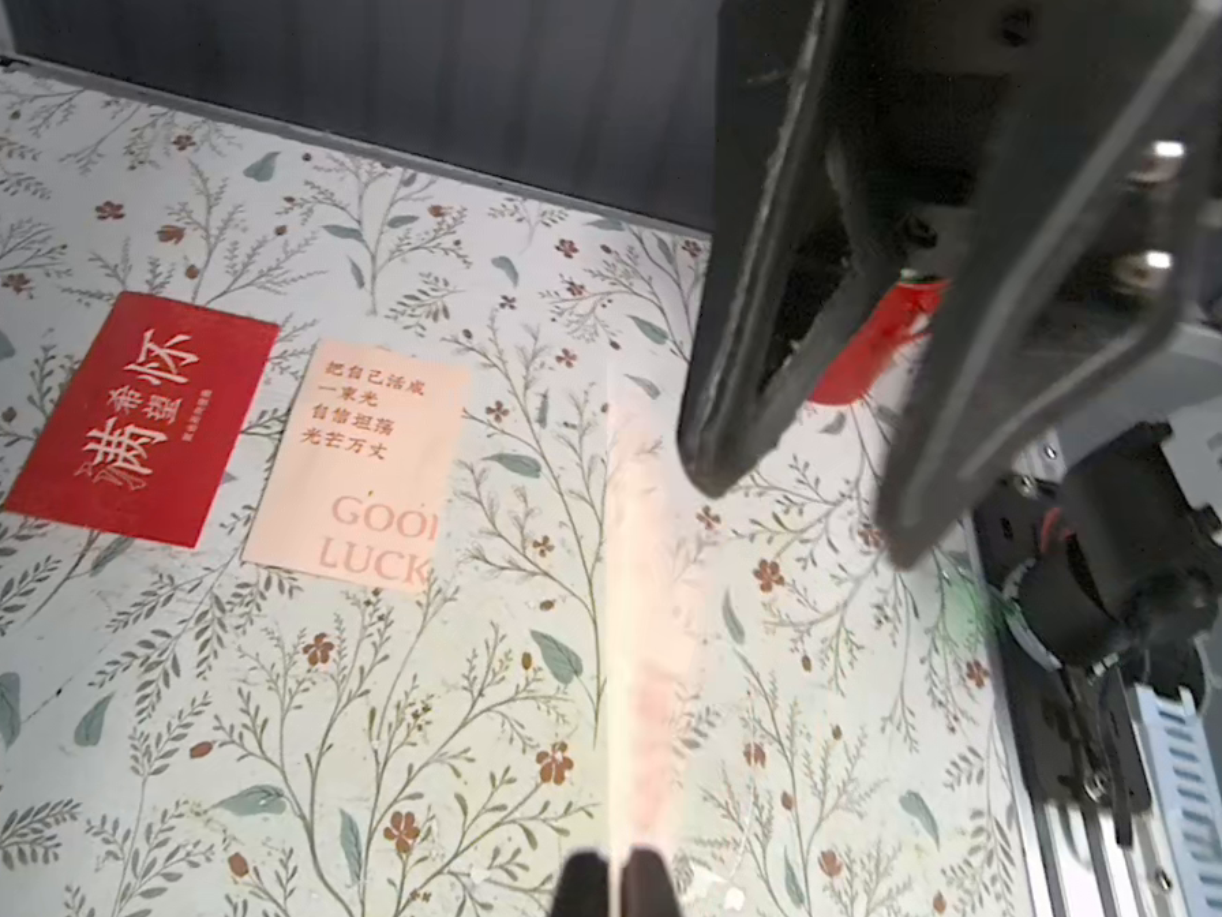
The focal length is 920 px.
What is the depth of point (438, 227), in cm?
63.6
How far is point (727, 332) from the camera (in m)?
0.14
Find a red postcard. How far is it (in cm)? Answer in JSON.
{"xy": [157, 401], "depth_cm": 50.6}
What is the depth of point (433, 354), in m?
0.57
